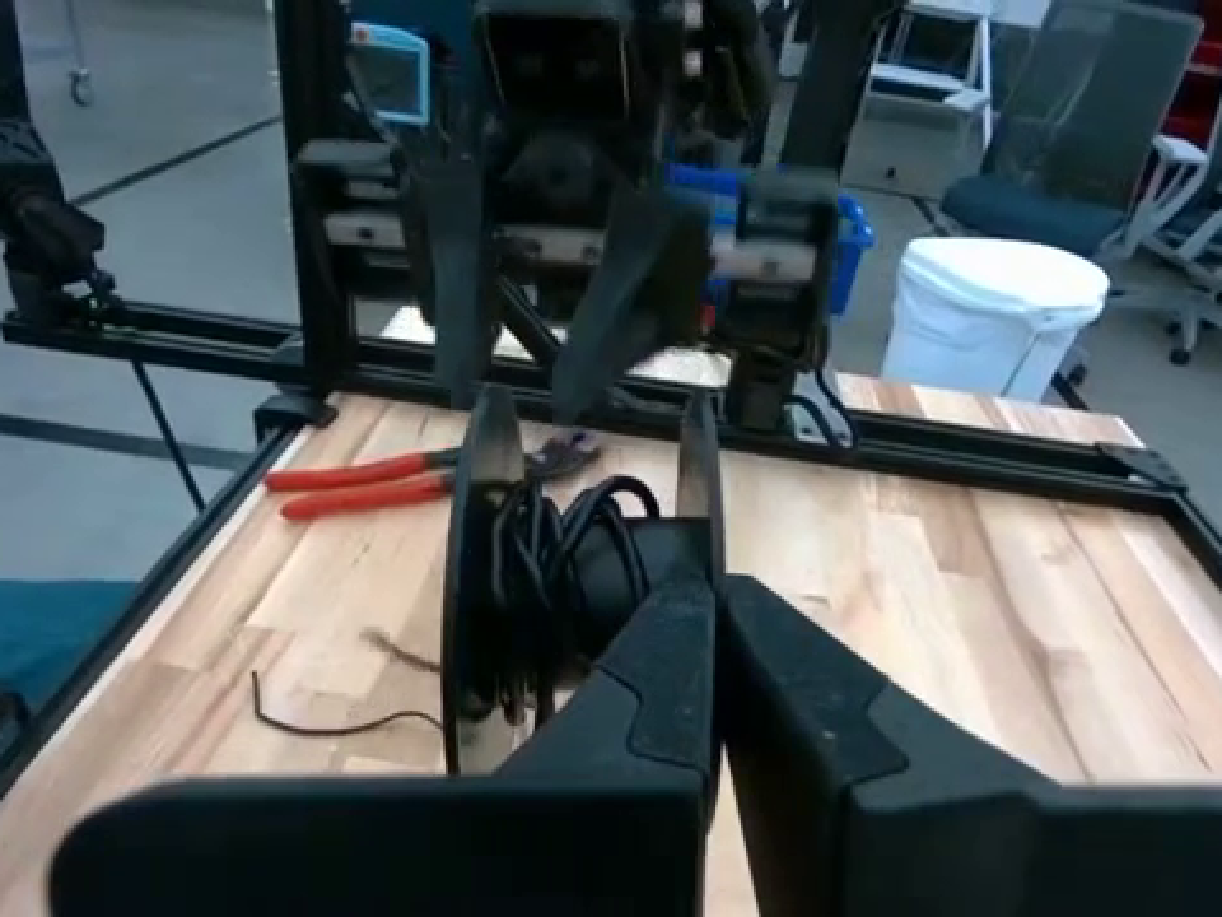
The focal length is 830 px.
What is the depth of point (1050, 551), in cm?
63.7
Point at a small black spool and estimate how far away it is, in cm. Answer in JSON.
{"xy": [558, 571], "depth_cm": 12.5}
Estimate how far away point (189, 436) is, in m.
1.878
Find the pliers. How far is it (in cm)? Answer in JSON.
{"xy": [411, 480], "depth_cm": 60.7}
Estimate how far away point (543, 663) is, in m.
0.124
